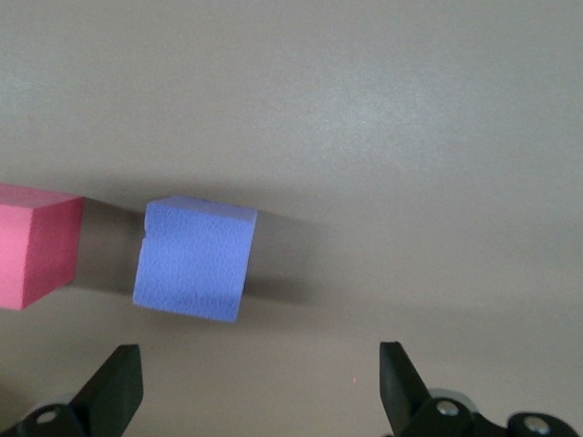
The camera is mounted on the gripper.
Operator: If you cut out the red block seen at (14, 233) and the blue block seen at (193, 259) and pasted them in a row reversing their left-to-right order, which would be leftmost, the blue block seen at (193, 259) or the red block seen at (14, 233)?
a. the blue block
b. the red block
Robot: a. the blue block
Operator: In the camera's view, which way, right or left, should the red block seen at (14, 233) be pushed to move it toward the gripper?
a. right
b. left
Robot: a. right
